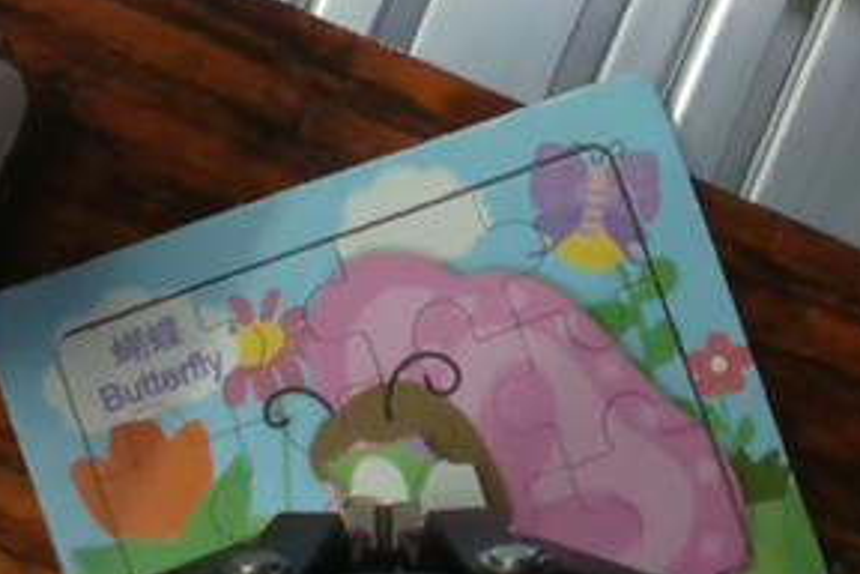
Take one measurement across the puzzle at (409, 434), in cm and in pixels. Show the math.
Real size ≈ 14.7 cm
Edge pixels: (62, 554), (737, 322)
Size in pixels = √((737 − 62)² + (554 − 322)²) = 714 px
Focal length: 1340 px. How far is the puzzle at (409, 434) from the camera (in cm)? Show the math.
Distance from the camera = focal length × real size ÷ size in pixels = 1340 × 14.7 ÷ 714 = 27.6 cm
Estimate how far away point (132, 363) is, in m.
0.275
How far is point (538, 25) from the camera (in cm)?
28.9
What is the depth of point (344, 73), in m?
0.284
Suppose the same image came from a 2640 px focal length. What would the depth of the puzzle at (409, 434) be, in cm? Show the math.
Distance from the camera = focal length × real size ÷ size in pixels = 2640 × 14.7 ÷ 714 = 54.4 cm
